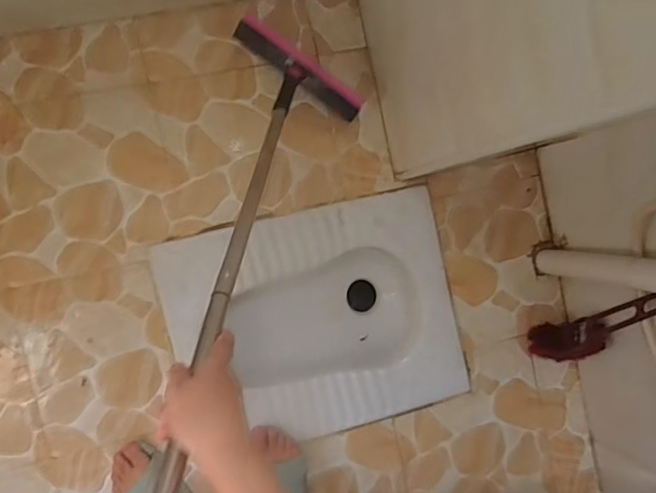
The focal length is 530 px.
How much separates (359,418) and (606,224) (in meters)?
0.56

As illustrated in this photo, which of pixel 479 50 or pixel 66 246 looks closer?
pixel 479 50

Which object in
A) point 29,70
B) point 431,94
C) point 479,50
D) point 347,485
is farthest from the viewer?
point 347,485

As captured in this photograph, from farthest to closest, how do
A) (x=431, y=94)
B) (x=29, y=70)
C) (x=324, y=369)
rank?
(x=324, y=369) → (x=29, y=70) → (x=431, y=94)

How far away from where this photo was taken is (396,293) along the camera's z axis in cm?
112.6

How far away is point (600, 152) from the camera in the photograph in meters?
0.91

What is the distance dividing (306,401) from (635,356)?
561mm

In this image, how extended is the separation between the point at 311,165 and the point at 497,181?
35.6cm

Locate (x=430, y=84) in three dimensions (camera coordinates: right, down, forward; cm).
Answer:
(14.3, -22.7, 74.4)

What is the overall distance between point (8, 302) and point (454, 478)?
86.5 centimetres

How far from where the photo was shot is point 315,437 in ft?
3.22

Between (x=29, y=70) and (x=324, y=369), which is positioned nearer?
(x=29, y=70)

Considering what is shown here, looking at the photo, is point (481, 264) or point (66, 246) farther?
point (481, 264)

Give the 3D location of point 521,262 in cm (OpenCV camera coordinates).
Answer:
(37.2, 3.0, 102.4)

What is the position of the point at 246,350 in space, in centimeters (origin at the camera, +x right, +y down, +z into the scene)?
(-16.7, 21.3, 108.8)

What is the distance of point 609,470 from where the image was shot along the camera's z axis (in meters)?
1.02

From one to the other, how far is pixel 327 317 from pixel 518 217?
43.4cm

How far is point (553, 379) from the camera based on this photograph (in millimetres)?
1045

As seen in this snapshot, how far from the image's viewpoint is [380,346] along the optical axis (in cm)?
111.5

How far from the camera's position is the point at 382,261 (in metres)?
1.15

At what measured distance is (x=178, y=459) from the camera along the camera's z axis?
39.4 cm

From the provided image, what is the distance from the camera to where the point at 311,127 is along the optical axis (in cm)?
95.8

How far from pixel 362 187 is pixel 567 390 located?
568 millimetres
